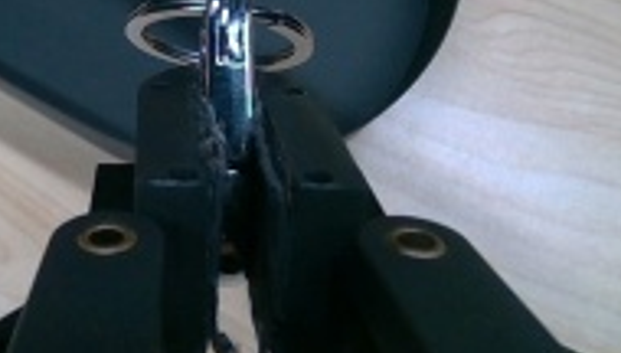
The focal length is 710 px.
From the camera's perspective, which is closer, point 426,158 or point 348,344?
point 348,344

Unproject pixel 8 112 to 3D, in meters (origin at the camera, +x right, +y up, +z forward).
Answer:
(-0.099, 0.020, 0.220)

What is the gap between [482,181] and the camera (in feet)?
0.812

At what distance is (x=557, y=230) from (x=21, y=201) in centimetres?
17.2

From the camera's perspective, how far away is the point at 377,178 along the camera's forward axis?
241 mm

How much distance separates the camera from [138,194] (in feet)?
0.254

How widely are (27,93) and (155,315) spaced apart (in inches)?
7.16

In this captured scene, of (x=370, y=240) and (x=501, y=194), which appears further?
(x=501, y=194)

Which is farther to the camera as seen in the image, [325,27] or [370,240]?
[325,27]

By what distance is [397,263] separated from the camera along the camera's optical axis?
7.5 cm

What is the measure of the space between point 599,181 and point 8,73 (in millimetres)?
198

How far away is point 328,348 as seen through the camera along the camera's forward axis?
0.085 m

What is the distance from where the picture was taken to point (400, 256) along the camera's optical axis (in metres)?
0.076

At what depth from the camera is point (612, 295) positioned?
0.818 ft

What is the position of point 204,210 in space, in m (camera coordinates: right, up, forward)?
(-0.012, -0.004, 0.079)

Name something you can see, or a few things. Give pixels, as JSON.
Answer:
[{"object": "ring", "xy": [223, 21]}]

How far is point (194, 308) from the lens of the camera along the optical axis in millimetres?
80

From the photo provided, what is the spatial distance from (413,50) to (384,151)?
1.45 inches
